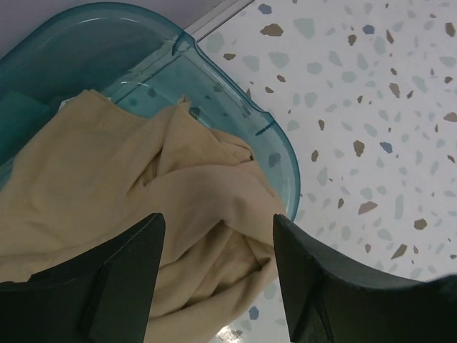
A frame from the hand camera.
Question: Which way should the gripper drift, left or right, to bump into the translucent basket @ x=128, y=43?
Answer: Left

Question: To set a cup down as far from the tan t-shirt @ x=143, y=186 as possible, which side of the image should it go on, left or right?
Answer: Right

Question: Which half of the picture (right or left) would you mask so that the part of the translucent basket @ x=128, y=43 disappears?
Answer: Left

